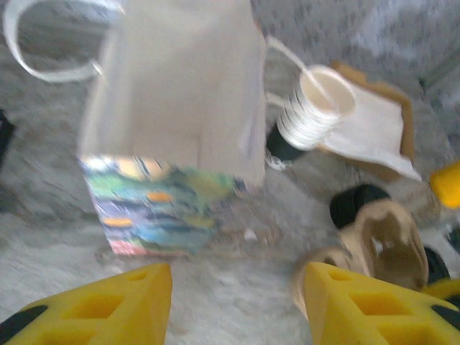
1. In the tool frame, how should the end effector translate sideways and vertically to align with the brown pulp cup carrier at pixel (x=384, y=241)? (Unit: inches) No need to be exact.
7 inches right and 6 inches down.
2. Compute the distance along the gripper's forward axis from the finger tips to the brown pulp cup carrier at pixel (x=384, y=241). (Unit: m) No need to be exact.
0.21 meters.
